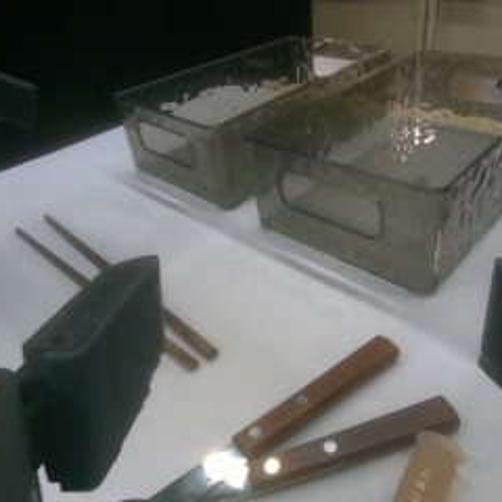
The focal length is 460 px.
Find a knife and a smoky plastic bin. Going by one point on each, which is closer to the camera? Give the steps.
Knife: at (283, 467), depth ≈ 19.5 cm
Smoky plastic bin: at (398, 162), depth ≈ 43.0 cm
Depths: 19.5 < 43.0
Closer: knife
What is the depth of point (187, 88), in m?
0.490
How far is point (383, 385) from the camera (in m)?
0.236
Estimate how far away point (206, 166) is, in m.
0.377
